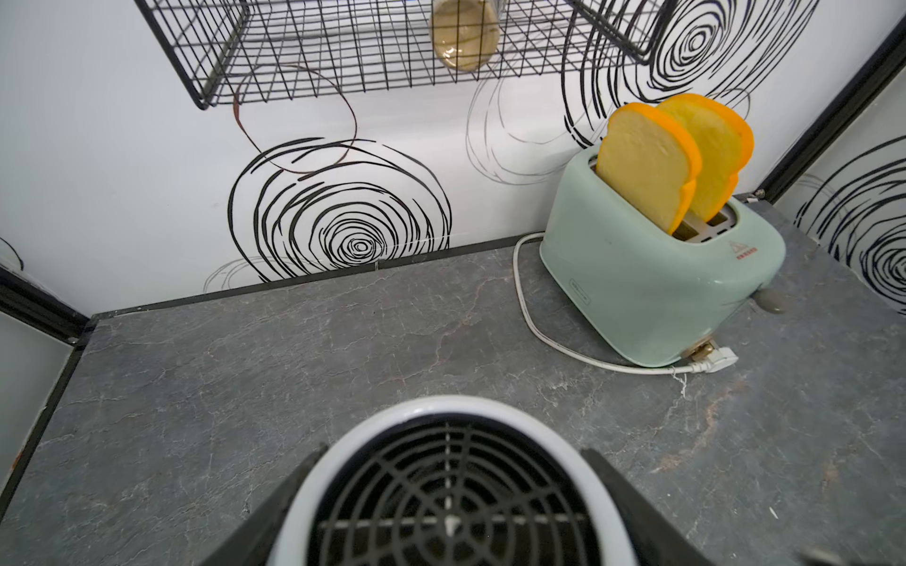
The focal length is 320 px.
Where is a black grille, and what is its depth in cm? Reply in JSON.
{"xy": [451, 492], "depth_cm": 7.3}
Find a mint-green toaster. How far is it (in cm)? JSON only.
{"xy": [652, 286], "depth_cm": 31.5}
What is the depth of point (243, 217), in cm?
42.6
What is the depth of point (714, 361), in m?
0.38
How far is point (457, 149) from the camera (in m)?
0.42
